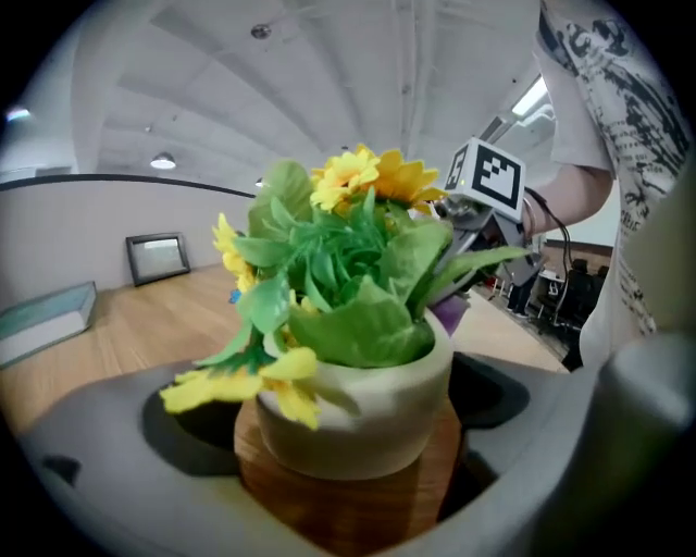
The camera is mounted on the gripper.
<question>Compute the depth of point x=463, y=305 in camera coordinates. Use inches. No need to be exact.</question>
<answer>~6 in</answer>
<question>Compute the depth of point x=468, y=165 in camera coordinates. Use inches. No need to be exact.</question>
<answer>~4 in</answer>
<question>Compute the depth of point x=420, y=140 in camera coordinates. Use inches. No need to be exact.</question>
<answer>~124 in</answer>
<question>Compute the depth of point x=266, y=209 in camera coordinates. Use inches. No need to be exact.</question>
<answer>~3 in</answer>
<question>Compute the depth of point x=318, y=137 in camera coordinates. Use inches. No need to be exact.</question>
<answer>~143 in</answer>
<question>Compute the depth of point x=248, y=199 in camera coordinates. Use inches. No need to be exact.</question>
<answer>~21 in</answer>
